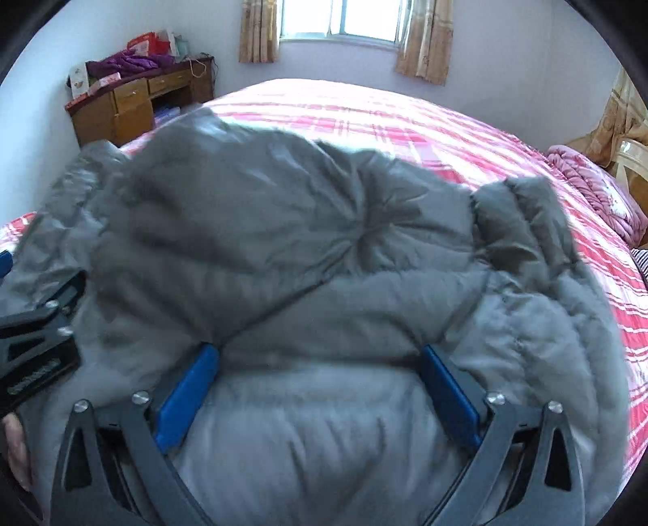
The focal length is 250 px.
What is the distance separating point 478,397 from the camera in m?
0.065

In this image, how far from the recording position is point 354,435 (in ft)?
0.246

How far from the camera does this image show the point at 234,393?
8.8cm

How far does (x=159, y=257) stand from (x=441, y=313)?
13.2 cm

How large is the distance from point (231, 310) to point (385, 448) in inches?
3.18

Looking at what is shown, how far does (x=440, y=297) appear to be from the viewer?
109 mm

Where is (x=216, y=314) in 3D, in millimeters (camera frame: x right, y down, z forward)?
(-42, 16, 98)

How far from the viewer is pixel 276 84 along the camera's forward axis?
2.542ft

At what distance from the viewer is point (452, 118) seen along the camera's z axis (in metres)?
0.689

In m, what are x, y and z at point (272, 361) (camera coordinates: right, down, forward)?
(-0.018, 0.035, 0.097)

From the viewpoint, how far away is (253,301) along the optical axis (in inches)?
3.96

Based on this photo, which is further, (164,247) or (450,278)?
(450,278)

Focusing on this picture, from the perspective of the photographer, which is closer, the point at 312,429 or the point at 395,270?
the point at 312,429

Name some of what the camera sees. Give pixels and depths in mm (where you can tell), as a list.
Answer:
- bed (385, 113): 484 mm
- pink quilt (595, 190)
- desk (130, 105)
- jacket (284, 223)

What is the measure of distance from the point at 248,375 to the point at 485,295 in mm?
131

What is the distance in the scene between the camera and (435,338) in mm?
106

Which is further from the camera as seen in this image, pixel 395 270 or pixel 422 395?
pixel 395 270

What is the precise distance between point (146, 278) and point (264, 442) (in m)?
0.082
